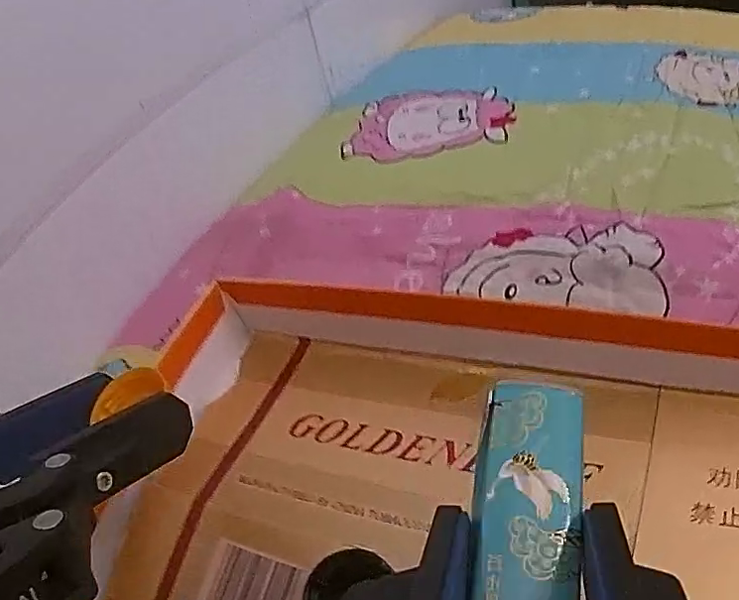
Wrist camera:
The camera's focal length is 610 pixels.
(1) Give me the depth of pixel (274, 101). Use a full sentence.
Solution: The distance between the lens and pixel (274, 101) is 0.44 m.
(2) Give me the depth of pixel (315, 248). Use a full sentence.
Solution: The distance between the lens and pixel (315, 248) is 0.32 m.
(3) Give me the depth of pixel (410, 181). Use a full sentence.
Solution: The distance between the lens and pixel (410, 181) is 0.35 m.
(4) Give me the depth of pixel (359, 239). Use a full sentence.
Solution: The distance between the lens and pixel (359, 239) is 0.32 m.
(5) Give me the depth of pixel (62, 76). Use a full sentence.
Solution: The distance between the lens and pixel (62, 76) is 0.29 m.
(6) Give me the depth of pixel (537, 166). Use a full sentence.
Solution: The distance between the lens and pixel (537, 166) is 0.33 m.
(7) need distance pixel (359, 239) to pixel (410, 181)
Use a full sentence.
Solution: From pixel (359, 239) to pixel (410, 181) it is 0.06 m.
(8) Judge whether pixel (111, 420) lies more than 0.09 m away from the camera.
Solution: Yes.
